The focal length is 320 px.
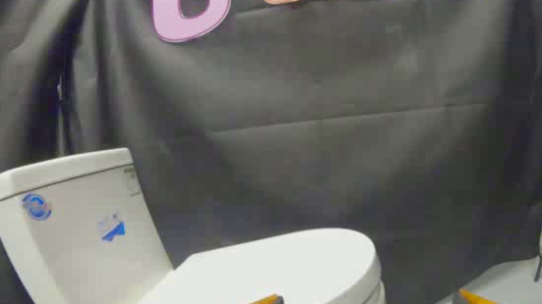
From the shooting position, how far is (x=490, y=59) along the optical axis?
0.725m

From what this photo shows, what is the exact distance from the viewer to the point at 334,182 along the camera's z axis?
85.1cm

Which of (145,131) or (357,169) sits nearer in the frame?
(357,169)

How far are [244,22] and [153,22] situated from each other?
323 mm

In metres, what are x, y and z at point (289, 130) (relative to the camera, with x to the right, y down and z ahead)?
(0.047, -0.065, 0.873)

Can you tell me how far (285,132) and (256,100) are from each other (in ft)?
0.429

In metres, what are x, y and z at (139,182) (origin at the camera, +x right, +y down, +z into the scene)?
(-0.428, 0.099, 0.974)

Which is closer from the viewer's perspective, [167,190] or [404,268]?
[404,268]

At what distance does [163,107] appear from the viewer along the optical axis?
93.3 cm

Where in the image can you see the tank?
(73,235)

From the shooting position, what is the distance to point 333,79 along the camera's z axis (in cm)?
84.7

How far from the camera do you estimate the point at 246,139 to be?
898 millimetres

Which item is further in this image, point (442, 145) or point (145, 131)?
point (145, 131)

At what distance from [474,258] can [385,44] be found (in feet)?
2.689

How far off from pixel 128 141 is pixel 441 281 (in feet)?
3.662

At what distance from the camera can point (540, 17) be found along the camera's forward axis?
0.695 meters

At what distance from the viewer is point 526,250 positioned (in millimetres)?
867

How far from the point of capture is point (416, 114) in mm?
790
